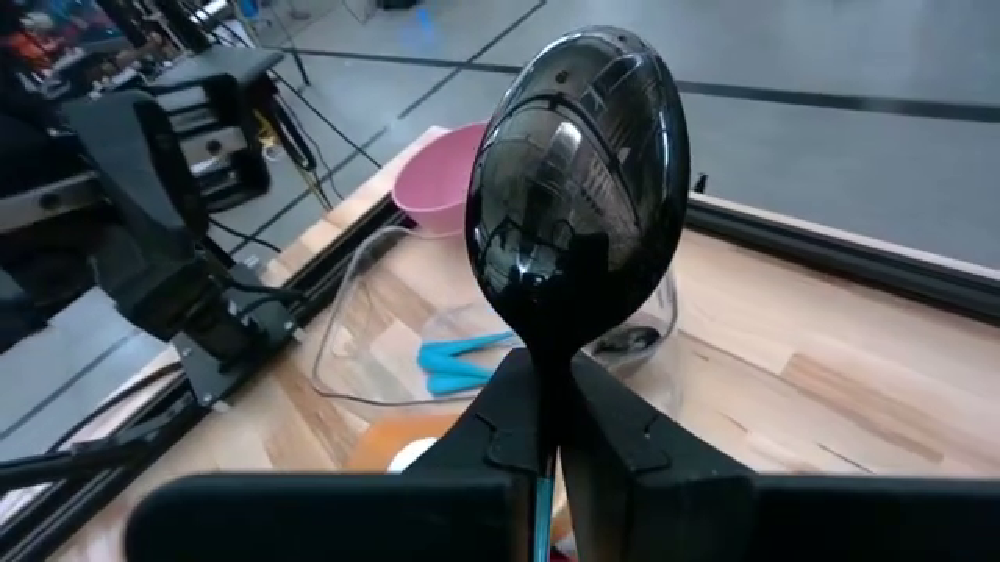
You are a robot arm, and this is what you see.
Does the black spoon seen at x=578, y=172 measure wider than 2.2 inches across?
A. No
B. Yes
A. No
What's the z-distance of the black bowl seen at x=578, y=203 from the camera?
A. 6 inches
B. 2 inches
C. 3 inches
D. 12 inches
C. 3 inches
